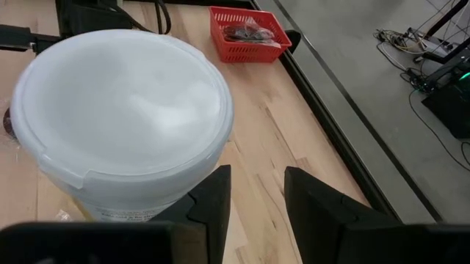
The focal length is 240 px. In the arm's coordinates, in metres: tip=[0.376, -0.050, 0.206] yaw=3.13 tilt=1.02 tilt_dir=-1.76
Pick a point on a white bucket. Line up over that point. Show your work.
White bucket: at (120, 110)
Spot straight below the gripper: (192, 253)
Gap right in the image ≈ -0.069 m
Gap up in the image ≈ 0.030 m
Image right, in the arm's axes = (cos(yaw), sin(yaw)) = (cos(3.13), sin(3.13)) = (-1.000, 0.012)
Image up, in the arm's axes = (-sin(yaw), cos(yaw)) = (-0.012, -1.000)
Move = gap right × image right + gap up × image up = -0.069 × (-1.000, 0.012) + 0.030 × (-0.012, -1.000) = (0.069, -0.031) m
Goal = tip + move = (0.376, -0.050) + (0.069, -0.031) = (0.445, -0.081) m
Distance to move = √(0.069² + (-0.031)²) = 0.076 m
Lined up before the move (within 0.02 m)? 0.076 ≥ 0.02, so no
